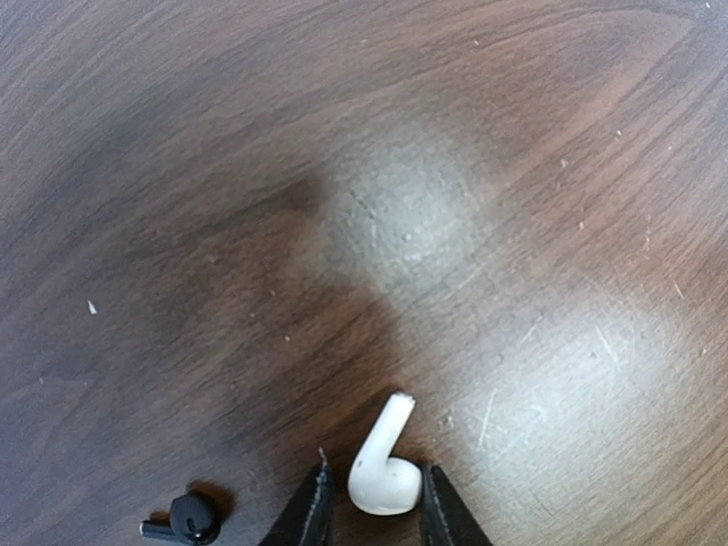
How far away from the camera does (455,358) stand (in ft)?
0.315

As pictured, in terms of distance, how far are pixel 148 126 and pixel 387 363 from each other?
100 millimetres

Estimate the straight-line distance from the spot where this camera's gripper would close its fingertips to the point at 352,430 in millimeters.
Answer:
16

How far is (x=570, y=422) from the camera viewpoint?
9.6 centimetres

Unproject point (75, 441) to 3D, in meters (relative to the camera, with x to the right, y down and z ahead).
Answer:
(-0.101, 0.053, 0.095)

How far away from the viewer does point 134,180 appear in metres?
0.097

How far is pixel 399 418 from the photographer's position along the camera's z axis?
0.094m

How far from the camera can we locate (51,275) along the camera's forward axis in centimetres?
9.6

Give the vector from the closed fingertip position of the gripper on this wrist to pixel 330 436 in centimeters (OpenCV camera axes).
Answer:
(-1.3, -1.3, 0.2)

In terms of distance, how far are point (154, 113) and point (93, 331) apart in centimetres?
7.0

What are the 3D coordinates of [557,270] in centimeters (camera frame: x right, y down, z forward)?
(5.0, -0.4, 9.6)

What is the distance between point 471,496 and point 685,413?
0.262ft

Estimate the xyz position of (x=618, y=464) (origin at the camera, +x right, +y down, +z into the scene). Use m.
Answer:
(0.077, 0.057, 0.095)

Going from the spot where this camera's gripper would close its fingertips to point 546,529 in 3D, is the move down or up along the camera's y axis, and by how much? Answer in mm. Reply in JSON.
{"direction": "down", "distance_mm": 24}

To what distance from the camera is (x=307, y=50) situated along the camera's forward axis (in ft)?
0.319

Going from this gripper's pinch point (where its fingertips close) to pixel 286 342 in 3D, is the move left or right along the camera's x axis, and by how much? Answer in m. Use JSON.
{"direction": "left", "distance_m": 0.024}

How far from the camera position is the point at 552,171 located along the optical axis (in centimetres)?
9.7

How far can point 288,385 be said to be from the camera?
9.6 cm

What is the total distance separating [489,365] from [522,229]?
3.7 cm

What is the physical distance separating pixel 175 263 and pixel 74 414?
0.066 metres

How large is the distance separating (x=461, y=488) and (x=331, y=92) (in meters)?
0.116

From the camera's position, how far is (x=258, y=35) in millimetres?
97
